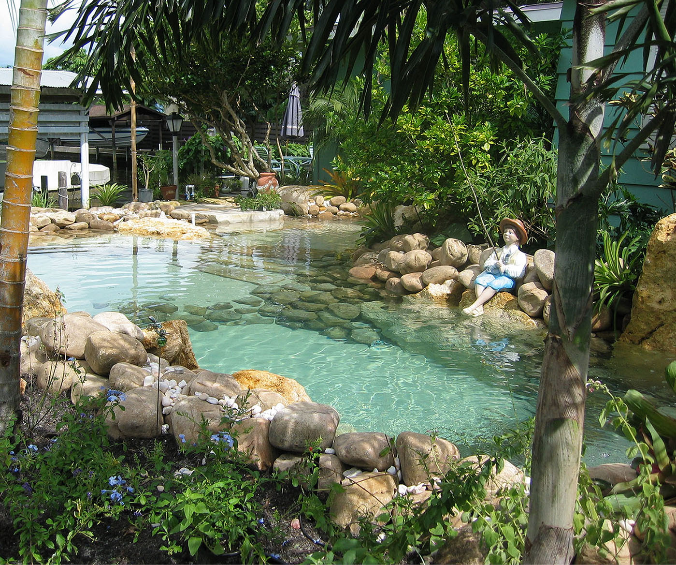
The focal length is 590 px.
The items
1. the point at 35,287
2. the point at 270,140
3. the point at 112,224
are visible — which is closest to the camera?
the point at 35,287

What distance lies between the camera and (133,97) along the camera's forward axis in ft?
15.4

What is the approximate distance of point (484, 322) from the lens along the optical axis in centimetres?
738

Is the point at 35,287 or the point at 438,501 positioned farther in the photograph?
the point at 35,287

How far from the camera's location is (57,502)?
2672 mm

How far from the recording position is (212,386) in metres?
4.10

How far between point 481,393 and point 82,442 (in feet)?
11.5

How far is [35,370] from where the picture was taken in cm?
442

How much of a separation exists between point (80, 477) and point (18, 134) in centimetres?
184

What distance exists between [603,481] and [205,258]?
874 centimetres

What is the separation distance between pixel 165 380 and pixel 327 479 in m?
1.69

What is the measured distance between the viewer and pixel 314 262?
35.0 ft

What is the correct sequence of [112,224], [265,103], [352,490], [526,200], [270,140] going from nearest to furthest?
[352,490], [526,200], [112,224], [265,103], [270,140]

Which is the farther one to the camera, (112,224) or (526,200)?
(112,224)

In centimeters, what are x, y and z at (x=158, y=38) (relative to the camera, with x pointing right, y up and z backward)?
(-105, 142, -346)

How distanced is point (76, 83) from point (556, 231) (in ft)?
10.3

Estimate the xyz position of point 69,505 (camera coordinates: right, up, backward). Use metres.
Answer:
(-1.15, -0.95, -2.52)

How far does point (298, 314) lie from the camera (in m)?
7.59

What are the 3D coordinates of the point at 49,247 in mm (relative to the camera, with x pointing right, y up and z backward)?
(-5333, 638, -10914)

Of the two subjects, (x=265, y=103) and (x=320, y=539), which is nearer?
(x=320, y=539)

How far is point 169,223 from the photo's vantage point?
1336cm

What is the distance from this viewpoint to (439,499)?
2400mm

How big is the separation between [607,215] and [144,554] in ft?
23.7
